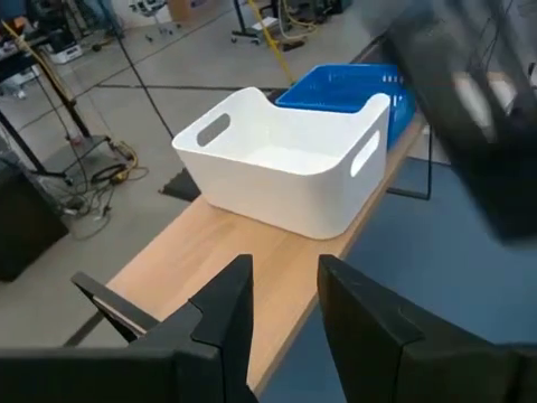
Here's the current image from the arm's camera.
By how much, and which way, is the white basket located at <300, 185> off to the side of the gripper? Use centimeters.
right: 2.5 cm
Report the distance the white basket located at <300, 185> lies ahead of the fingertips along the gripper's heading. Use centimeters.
18.9 cm
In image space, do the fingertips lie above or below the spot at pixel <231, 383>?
above
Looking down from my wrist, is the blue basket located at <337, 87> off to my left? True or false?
false
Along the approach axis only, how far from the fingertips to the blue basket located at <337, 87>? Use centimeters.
43.2 cm
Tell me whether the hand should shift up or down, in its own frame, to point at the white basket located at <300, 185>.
down
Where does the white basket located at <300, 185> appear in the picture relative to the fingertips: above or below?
above
